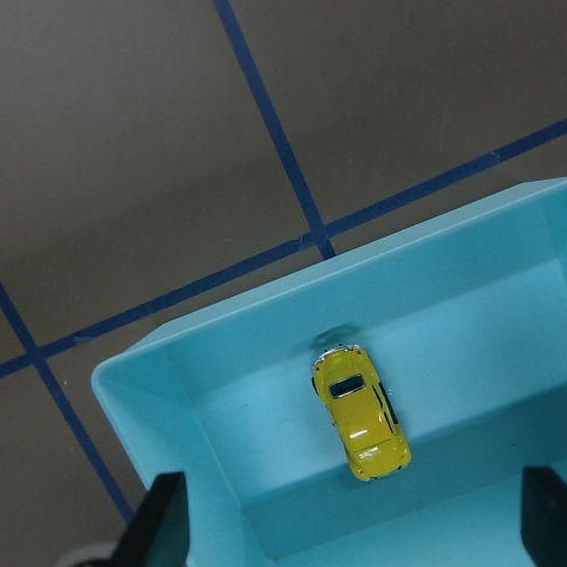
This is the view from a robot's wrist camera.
How far does the yellow beetle car sit from the gripper fingertips?
(1) 0.143 metres
(2) 0.230 metres
2

